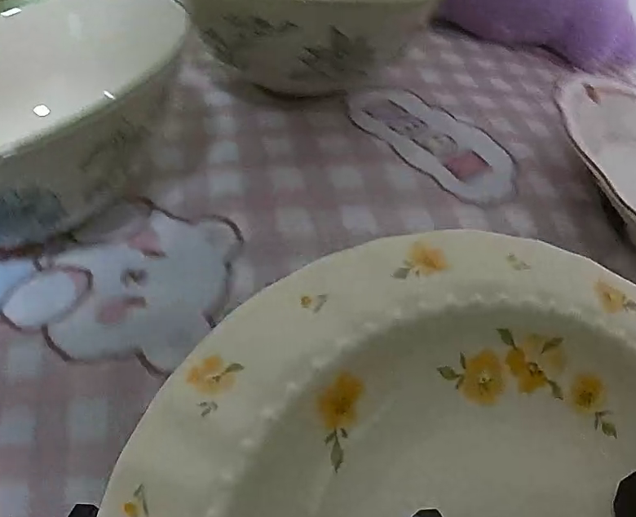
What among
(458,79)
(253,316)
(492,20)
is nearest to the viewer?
(253,316)

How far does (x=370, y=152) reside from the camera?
0.725 feet

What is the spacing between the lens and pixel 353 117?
0.787ft

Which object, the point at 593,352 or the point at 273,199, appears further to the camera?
the point at 273,199

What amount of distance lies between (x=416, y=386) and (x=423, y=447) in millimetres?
16

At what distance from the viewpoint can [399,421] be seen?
0.404ft

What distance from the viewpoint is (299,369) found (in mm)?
109

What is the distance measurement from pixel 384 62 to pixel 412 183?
0.06m

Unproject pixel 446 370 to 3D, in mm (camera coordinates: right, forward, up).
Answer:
(35, 128, -29)

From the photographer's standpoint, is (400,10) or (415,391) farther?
(400,10)

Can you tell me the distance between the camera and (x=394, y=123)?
0.24 metres

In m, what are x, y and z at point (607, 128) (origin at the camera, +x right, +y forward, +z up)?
(0.166, 0.249, 0.084)

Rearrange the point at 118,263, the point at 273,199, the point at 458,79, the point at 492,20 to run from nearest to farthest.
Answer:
1. the point at 118,263
2. the point at 273,199
3. the point at 458,79
4. the point at 492,20

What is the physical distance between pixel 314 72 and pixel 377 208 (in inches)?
2.52

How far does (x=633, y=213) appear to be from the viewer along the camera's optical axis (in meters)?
0.17

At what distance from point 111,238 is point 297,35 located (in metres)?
0.10

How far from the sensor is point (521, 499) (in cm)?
11.9

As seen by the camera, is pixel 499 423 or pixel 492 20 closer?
pixel 499 423

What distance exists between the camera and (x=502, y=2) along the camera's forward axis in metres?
0.30

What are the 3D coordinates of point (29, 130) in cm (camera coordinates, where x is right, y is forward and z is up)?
(-11.3, 17.7, 5.9)

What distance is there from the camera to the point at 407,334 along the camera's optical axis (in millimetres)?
123

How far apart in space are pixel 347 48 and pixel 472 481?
16.2 cm

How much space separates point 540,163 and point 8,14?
0.25m
